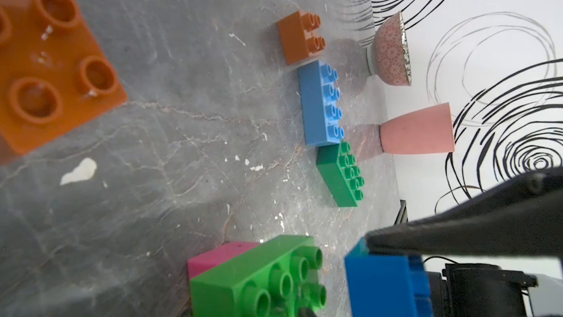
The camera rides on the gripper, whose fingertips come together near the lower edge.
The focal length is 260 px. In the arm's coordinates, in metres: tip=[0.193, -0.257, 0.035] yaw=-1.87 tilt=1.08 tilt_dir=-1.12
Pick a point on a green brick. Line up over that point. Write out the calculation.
Green brick: at (230, 286)
Spot straight below the gripper: (245, 315)
Error right in the picture: about -0.019 m
Error up in the picture: about 0.014 m
Picture right, in the arm's axes = (cos(yaw), sin(yaw)) = (cos(-1.87), sin(-1.87)) = (-0.295, -0.956)
Picture up, in the arm's axes = (-sin(yaw), cos(yaw)) = (0.956, -0.295)
Move = error right * picture right + error up * picture up = -0.019 * (-0.295, -0.956) + 0.014 * (0.956, -0.295) = (0.019, 0.014) m
Target = tip + move = (0.193, -0.257) + (0.019, 0.014) = (0.212, -0.243) m
Distance to move = sqrt(0.019^2 + 0.014^2) = 0.024 m
Lined up to begin with (within 0.02 m)? 0.024 >= 0.02, so no
